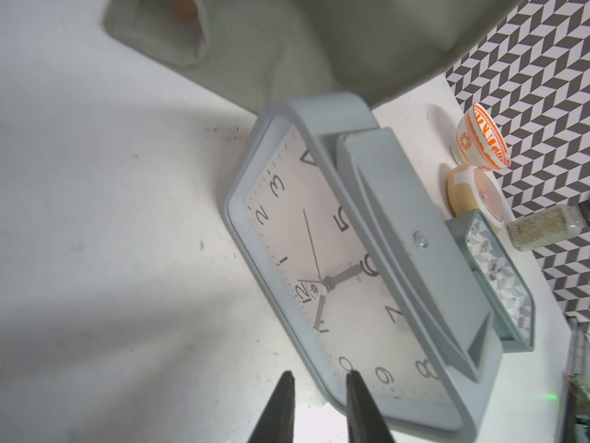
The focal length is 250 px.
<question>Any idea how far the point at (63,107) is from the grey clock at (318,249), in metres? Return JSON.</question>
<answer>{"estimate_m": 0.152}</answer>
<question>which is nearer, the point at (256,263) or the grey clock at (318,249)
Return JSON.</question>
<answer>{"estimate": "grey clock at (318,249)"}</answer>
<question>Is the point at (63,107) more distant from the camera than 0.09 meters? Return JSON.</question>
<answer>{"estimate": true}</answer>
